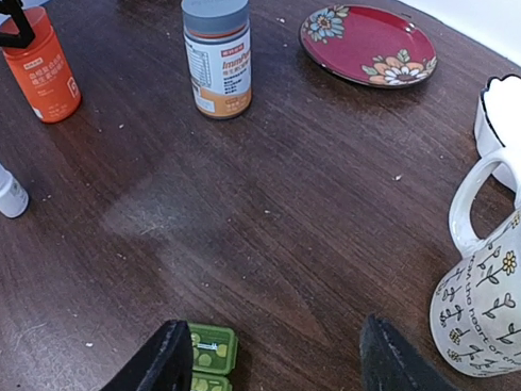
Q: If you ran a tape measure from the lens to each object, which of the orange cap located at (35, 14) or the patterned mug would give the larger reading?
A. the patterned mug B. the orange cap
A: B
Q: Which way, right or left, is the correct direction to pan the camera to centre the patterned mug?
A. left B. right
A: B
Q: In top-left-origin pixel coordinates, would checking whether the y of the orange cap located at (35, 14) exceeds the y of the patterned mug return true?
A. no B. yes
A: A
Q: Compared with the orange cap located at (35, 14), does the patterned mug need the focus ring turned more toward infinity?
A. yes B. no
A: B
Q: If only the gripper can be moved, which way, left or right, should it go in the camera image to line up with the patterned mug?
A. right B. left
A: A
Q: If the next step is grabbing the orange cap located at (35, 14), which way, left or right in the camera image, should the gripper head?
A. left B. right
A: A
